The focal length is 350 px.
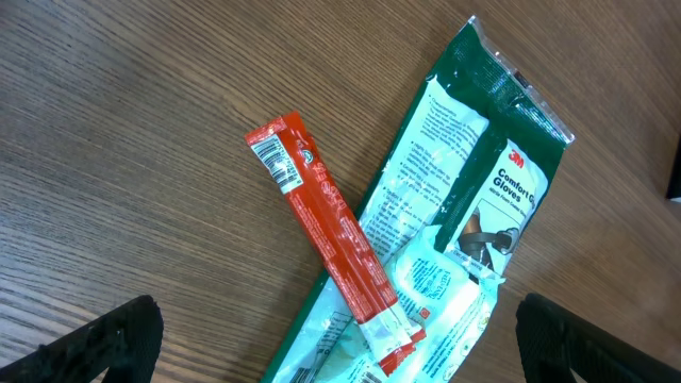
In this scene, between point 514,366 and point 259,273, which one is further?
point 259,273

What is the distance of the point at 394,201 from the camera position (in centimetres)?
21.4

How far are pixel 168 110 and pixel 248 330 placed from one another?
0.428 ft

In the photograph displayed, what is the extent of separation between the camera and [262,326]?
205 mm

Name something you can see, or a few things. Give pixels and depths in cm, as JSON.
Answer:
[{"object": "red stick packet", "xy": [330, 230], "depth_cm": 19.1}]

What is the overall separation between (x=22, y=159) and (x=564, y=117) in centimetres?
35.2

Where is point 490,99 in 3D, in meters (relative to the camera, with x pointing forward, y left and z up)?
(0.236, -0.102, 0.064)

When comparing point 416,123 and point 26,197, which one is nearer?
point 26,197

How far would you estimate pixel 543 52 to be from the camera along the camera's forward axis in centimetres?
26.3

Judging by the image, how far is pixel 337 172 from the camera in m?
0.212

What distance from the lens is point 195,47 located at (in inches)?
6.95

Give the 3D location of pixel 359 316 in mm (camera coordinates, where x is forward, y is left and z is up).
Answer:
(191, -10, -69)

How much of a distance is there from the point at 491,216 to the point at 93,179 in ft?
0.778

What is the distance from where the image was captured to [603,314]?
1.068ft

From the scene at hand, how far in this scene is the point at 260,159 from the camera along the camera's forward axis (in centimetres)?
19.4

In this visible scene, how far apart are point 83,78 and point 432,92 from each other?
0.623 ft

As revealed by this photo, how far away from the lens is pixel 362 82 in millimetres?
212

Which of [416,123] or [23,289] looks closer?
[23,289]
